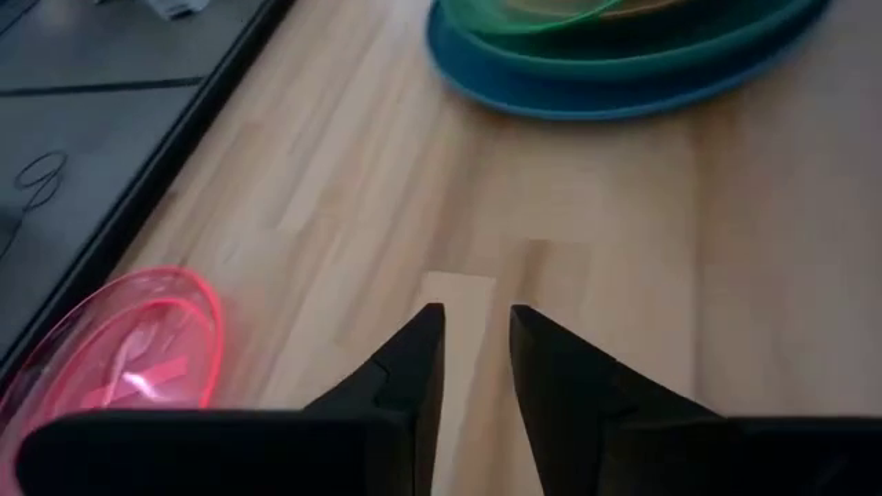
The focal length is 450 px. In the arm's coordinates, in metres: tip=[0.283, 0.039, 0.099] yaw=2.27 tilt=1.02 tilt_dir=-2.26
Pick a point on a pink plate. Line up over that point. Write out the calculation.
Pink plate: at (117, 350)
Where the gripper would land: (537, 441)
Offset right in the picture ≈ -0.261 m
Offset up in the picture ≈ 0.070 m
Picture right, in the arm's axes = (cos(yaw), sin(yaw)) = (cos(2.27), sin(2.27)) = (-0.644, 0.765)
Picture up, in the arm's axes = (-sin(yaw), cos(yaw)) = (-0.765, -0.644)
Move = offset right × picture right + offset up × picture up = -0.261 × (-0.644, 0.765) + 0.070 × (-0.765, -0.644) = (0.115, -0.245) m
New position = tip + move = (0.283, 0.039) + (0.115, -0.245) = (0.398, -0.206) m
Distance to move = √(0.115² + (-0.245)²) = 0.271 m
Lined up to begin with (within 0.02 m)? 0.271 ≥ 0.02, so no
